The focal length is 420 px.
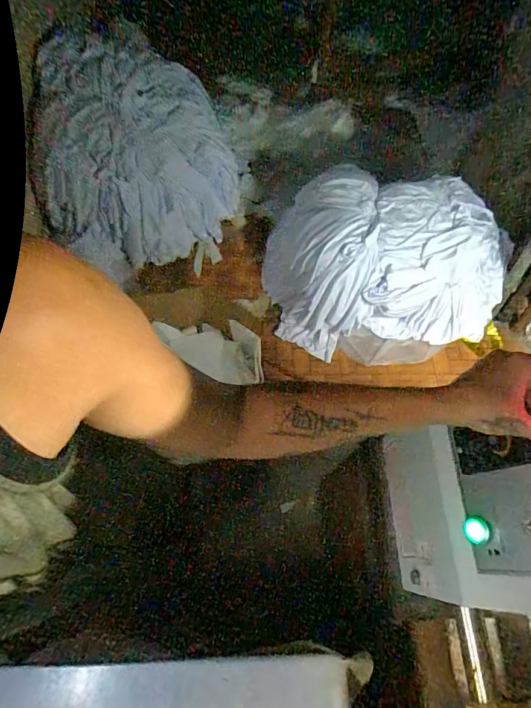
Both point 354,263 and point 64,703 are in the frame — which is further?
point 354,263

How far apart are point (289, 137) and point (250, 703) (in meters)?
1.954

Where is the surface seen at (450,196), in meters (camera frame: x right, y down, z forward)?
(0.633, -0.540, 1.448)

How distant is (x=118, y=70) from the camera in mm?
1368

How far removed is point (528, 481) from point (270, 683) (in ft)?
1.304

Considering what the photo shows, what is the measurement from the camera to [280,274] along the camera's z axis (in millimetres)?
1658

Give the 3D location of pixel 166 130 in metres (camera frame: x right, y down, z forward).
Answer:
(-0.344, -0.775, 1.466)

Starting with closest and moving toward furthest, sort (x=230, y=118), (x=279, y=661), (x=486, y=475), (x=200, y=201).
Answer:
(x=486, y=475)
(x=279, y=661)
(x=200, y=201)
(x=230, y=118)

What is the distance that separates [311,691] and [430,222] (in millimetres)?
1316

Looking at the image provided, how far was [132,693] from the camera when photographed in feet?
1.727

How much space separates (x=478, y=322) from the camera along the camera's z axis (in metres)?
1.636

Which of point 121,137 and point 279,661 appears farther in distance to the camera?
point 121,137

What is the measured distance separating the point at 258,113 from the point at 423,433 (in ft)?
6.424

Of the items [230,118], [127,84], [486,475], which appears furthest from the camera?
[230,118]

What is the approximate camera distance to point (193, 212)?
5.319 ft

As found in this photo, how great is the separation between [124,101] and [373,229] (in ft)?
3.031

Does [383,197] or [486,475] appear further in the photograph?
[383,197]

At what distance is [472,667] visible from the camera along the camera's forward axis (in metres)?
0.583

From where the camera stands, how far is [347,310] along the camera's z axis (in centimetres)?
149.1

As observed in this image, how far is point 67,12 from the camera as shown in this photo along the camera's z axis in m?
1.272

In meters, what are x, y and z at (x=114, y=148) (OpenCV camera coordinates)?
(-0.496, -0.674, 1.387)

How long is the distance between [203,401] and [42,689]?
1.445ft

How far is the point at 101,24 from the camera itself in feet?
4.312
